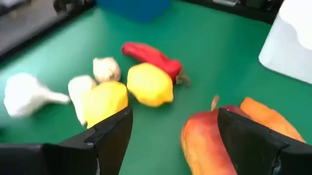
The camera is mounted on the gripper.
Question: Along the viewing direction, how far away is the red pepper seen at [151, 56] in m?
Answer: Roughly 0.248 m.

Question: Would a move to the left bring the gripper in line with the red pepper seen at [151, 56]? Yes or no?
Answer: Yes.

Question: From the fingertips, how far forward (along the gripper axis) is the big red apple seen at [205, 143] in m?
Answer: Roughly 0.012 m.

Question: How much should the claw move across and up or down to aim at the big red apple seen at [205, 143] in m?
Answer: 0.030 m right, 0.034 m down.

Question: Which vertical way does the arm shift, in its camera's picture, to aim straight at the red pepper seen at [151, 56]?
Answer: Up.

